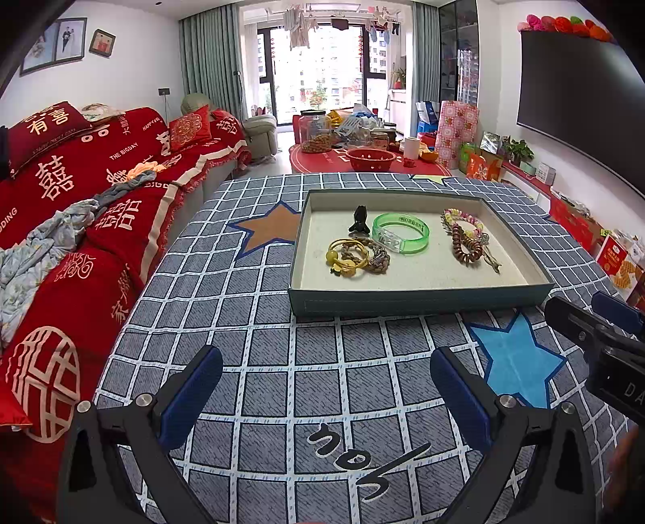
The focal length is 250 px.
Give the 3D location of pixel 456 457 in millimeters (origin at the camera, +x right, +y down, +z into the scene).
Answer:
(91, 126, 121)

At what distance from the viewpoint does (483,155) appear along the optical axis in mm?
1896

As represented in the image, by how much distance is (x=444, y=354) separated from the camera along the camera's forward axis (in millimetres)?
92

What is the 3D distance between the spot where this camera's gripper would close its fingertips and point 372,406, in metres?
0.075

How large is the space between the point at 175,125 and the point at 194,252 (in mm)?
2125

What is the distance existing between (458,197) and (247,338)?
0.367 metres

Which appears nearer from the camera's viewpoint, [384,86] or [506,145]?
[506,145]

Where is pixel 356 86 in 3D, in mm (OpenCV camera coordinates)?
(580, -3511, 3623)

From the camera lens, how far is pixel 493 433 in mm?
51

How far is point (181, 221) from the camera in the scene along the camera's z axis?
104.7 centimetres

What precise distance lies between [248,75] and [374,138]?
10.276ft

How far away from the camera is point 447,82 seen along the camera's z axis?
7.231 ft

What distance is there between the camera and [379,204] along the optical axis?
14.30 inches

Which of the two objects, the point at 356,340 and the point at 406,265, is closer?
the point at 356,340

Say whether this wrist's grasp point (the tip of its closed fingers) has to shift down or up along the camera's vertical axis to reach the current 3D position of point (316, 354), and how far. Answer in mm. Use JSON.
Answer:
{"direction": "down", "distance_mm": 29}

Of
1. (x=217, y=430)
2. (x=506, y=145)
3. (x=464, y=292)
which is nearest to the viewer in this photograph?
(x=217, y=430)

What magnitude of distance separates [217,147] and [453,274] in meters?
1.833

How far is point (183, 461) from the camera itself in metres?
0.122

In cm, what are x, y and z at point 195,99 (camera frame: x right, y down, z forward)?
(-134.0, -182.2, 183.3)

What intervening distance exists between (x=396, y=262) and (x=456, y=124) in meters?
2.634

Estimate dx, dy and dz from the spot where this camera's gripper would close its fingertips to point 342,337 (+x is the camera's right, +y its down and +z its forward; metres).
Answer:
(0.014, 0.018, 0.077)

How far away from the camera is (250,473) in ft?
0.402

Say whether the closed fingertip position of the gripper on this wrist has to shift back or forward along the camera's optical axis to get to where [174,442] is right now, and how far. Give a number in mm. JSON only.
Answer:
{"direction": "back", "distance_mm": 76}

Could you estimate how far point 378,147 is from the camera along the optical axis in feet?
3.564

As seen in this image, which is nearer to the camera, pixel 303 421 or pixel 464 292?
pixel 303 421

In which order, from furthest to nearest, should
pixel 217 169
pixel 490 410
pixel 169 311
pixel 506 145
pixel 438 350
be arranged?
pixel 506 145, pixel 217 169, pixel 169 311, pixel 438 350, pixel 490 410

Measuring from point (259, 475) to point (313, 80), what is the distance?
5.002 metres
